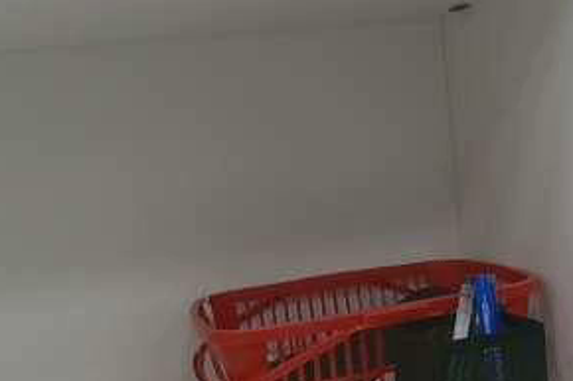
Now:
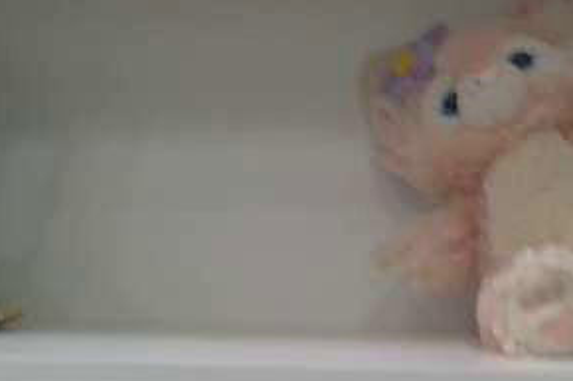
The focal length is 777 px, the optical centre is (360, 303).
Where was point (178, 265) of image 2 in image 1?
out of view
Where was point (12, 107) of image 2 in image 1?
out of view
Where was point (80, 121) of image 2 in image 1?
out of view
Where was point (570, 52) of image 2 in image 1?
out of view
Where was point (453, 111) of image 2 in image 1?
out of view
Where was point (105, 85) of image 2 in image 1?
out of view
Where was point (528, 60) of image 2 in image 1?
out of view
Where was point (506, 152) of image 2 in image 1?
out of view
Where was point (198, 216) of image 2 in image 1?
out of view
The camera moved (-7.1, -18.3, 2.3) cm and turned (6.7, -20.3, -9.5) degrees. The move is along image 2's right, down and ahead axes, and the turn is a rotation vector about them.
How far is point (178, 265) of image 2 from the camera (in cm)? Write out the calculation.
Match in image 1: out of view, so can't triangulate
Depth ≈ 65.4 cm
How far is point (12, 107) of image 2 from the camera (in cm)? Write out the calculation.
Match in image 1: out of view, so can't triangulate
Depth ≈ 66.4 cm
